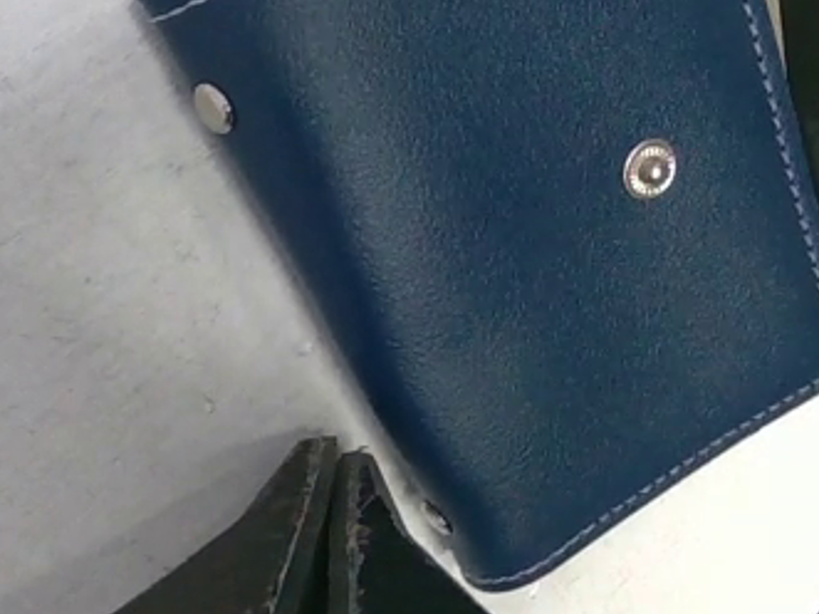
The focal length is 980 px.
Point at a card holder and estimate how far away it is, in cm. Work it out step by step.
Location: (486, 80)
Opposite edges: (313, 298), (771, 32)
Apparent span = sqrt((771 - 313)**2 + (298 - 32)**2) = 530 px
Real span ~ 7.4 cm
Distance from the camera = focal length * real span / apparent span = 980 * 7.4 / 530 = 13.7 cm
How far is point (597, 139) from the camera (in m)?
0.132
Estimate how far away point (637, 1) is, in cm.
12.8
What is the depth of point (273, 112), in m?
0.120
